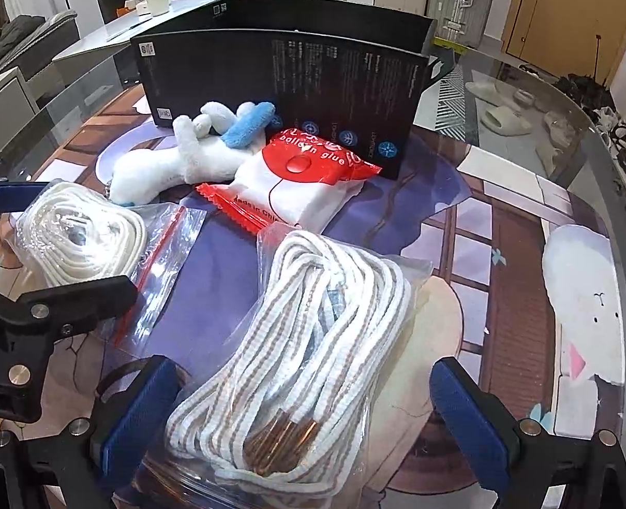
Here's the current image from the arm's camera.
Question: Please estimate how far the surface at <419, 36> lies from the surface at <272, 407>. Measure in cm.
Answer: The real-world distance between the surface at <419, 36> and the surface at <272, 407> is approximately 25.0 cm.

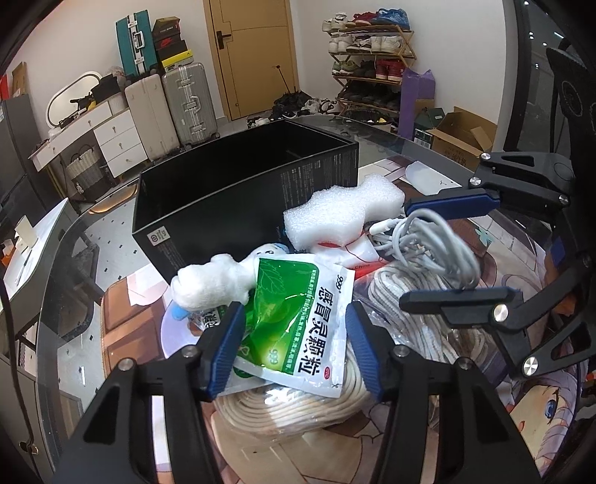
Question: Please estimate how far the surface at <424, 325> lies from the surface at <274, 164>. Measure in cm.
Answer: The real-world distance between the surface at <424, 325> and the surface at <274, 164> is approximately 23.3 cm.

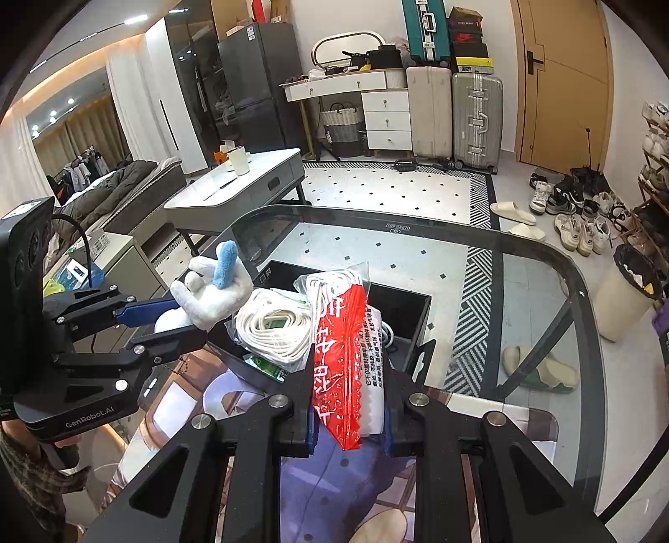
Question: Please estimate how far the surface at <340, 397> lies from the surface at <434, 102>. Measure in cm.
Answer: The real-world distance between the surface at <340, 397> and the surface at <434, 102> is approximately 185.3 cm.

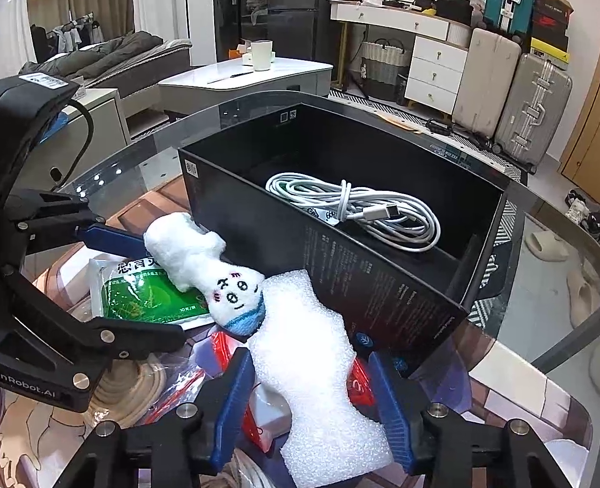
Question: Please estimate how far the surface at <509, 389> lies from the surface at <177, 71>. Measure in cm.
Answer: The real-world distance between the surface at <509, 389> and the surface at <177, 71> is approximately 211.5 cm.

